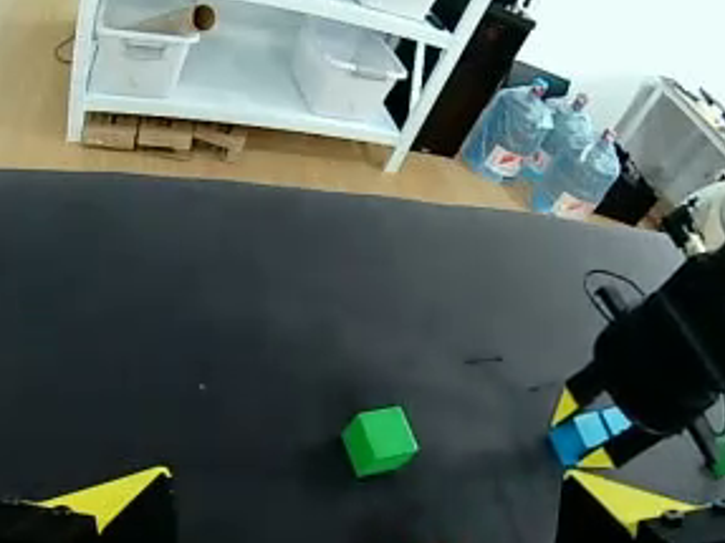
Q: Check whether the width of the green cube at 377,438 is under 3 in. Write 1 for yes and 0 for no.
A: 1
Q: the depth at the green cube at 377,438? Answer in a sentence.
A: In this image, the depth of the green cube at 377,438 is roughly 11.6 in.
